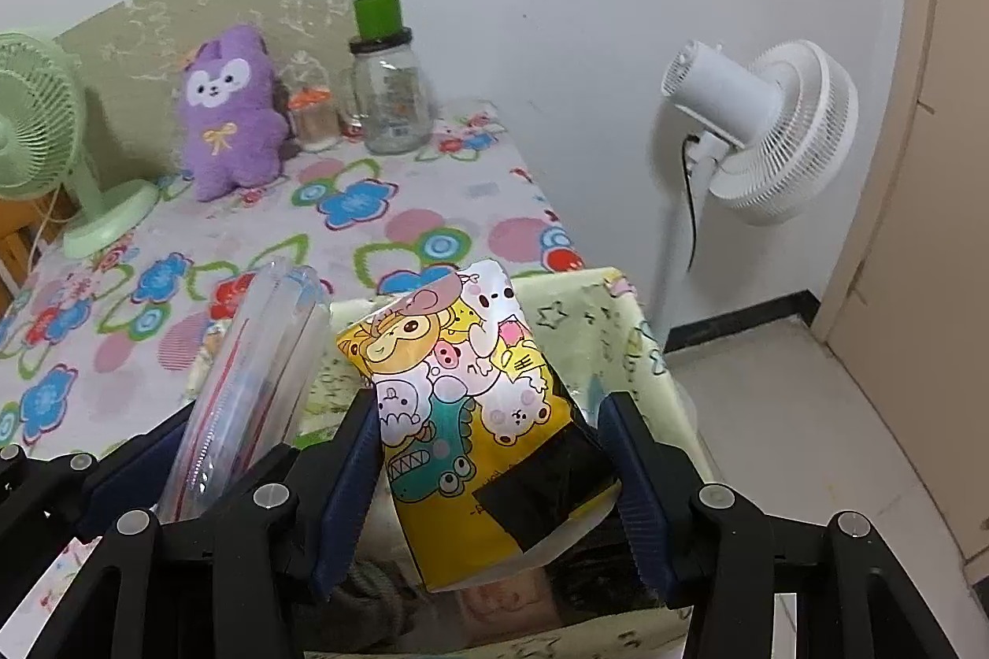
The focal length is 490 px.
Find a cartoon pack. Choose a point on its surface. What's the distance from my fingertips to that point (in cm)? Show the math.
Where the fingertips would meet: at (497, 413), depth: about 12.9 cm
Cartoon pack: at (459, 371), depth: about 11.4 cm
Forward = object depth - fingertip depth = 11.4 - 12.9 = -1.5 cm
Right of the fingertips: about -0.9 cm
Down from the fingertips: about -1.5 cm
Distance = sqrt(forward^2 + right^2 + down^2) = sqrt((-1.5)^2 + (-0.9)^2 + (-1.5)^2) = 2.3 cm
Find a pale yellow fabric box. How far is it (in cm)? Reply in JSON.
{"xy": [624, 339], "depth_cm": 19.1}
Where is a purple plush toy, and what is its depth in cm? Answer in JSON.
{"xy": [231, 111], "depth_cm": 49.2}
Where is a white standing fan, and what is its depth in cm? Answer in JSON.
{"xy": [774, 127], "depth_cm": 54.8}
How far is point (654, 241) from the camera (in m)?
0.918
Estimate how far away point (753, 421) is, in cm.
102.9
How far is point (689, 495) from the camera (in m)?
0.078
